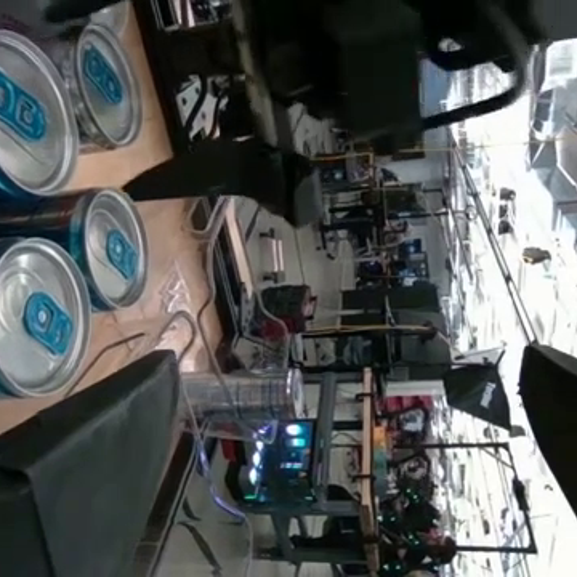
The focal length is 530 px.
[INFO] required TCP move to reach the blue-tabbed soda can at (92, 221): Left by 9 centimeters, then up by 1 centimeter, then forward by 11 centimeters.
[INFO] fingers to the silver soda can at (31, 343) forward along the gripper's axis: 5 centimeters.
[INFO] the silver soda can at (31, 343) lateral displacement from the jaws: Left by 9 centimeters.
